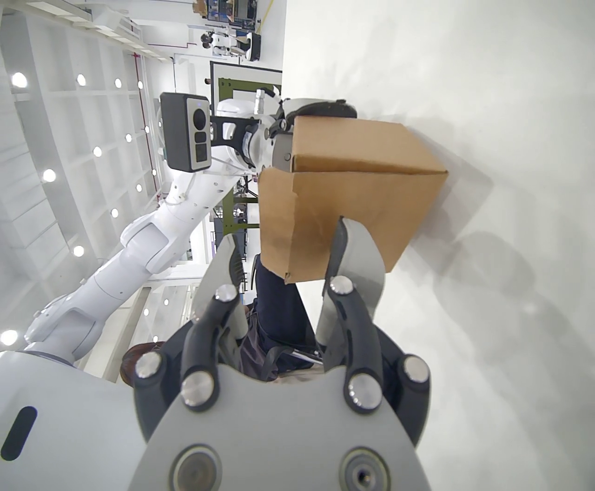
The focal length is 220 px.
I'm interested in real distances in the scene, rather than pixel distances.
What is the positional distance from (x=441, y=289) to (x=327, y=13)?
36.3 cm

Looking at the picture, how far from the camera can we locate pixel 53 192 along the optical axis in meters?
3.922

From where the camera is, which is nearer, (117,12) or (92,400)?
(92,400)

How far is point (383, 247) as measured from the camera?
5.71 inches

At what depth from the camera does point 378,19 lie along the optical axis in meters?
0.188

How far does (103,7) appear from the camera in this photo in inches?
132.81

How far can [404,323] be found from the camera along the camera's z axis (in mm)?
184

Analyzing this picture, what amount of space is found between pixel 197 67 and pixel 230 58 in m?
1.715

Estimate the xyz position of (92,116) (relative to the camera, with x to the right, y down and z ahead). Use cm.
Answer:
(-428.8, -248.0, 444.8)

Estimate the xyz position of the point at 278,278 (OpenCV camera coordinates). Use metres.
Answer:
(-0.045, 0.157, 0.750)

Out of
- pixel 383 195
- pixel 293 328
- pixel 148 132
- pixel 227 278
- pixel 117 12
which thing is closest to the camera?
pixel 227 278

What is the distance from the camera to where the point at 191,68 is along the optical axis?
523.6cm

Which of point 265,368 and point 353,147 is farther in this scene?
point 265,368

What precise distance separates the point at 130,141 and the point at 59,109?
1987 millimetres

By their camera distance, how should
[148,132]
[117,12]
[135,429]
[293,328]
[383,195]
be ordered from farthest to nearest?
1. [148,132]
2. [117,12]
3. [293,328]
4. [135,429]
5. [383,195]

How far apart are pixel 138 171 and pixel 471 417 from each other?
7.601 meters

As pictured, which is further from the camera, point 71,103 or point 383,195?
point 71,103

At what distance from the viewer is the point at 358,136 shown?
138 millimetres

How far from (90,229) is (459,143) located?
239.40 inches

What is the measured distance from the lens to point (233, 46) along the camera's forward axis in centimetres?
374.3

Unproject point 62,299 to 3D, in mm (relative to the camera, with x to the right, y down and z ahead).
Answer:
(-483, 143, 428)

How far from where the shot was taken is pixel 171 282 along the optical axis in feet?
18.915

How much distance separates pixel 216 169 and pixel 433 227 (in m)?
0.301
